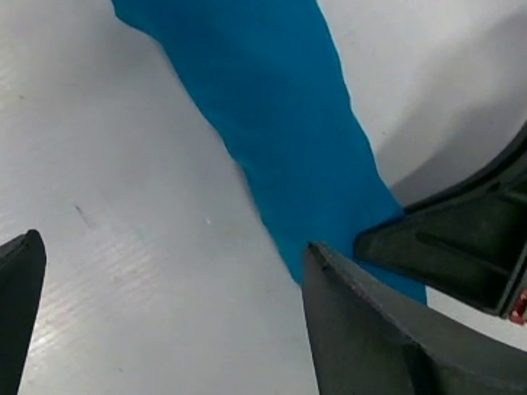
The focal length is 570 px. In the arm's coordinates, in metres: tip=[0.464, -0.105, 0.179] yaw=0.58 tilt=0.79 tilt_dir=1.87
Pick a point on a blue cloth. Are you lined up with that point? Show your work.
Blue cloth: at (230, 6)
Going straight down, the gripper lands at: (104, 178)
Error right in the image ≈ 0.056 m
Error up in the image ≈ 0.086 m
Image right, in the arm's axes = (cos(yaw), sin(yaw)) = (cos(0.58), sin(0.58)) = (0.836, 0.548)
Image up, in the arm's axes = (-sin(yaw), cos(yaw)) = (-0.548, 0.836)
Move = error right × image right + error up × image up = 0.056 × (0.836, 0.548) + 0.086 × (-0.548, 0.836) = (0.000, 0.103) m
Goal = tip + move = (0.464, -0.105) + (0.000, 0.103) = (0.464, -0.002) m
Length of the move = √(0.000² + 0.103²) = 0.103 m
Lined up (within 0.02 m)? 0.103 ≥ 0.02, so no
